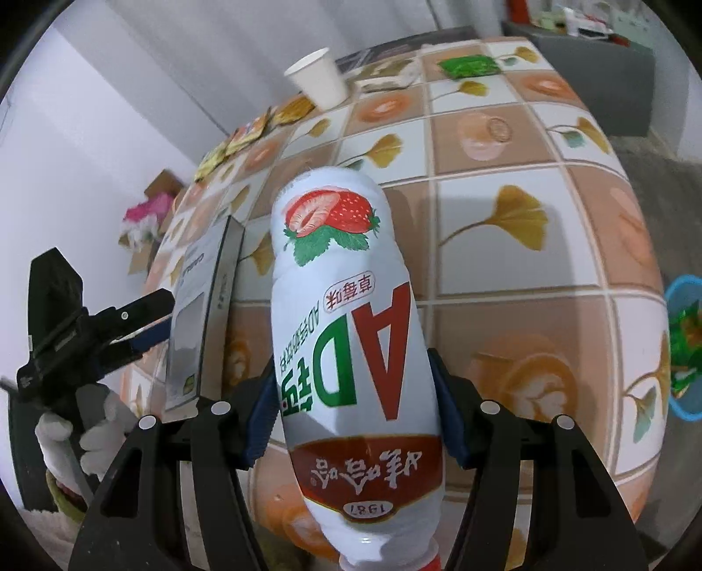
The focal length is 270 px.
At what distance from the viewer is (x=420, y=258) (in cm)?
14.9

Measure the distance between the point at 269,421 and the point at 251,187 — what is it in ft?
0.994

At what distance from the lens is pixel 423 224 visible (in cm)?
15.9

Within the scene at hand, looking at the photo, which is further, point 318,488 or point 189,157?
point 189,157

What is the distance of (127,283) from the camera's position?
1.082m

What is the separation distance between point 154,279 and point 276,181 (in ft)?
0.902

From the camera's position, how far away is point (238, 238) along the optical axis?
0.776 ft

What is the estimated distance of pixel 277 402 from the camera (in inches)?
3.62

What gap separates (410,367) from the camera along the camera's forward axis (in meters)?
0.079

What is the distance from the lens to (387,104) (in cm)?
25.6

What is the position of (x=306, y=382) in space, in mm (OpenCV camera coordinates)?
(-15, 28, 78)

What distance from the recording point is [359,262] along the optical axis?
90mm

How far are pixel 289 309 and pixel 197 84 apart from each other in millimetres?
1404

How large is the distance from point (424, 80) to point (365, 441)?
366 mm

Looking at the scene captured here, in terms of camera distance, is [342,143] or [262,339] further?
[342,143]

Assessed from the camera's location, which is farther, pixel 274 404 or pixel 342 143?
pixel 342 143

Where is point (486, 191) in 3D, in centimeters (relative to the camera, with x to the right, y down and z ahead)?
(8.3, -6.2, 14.7)
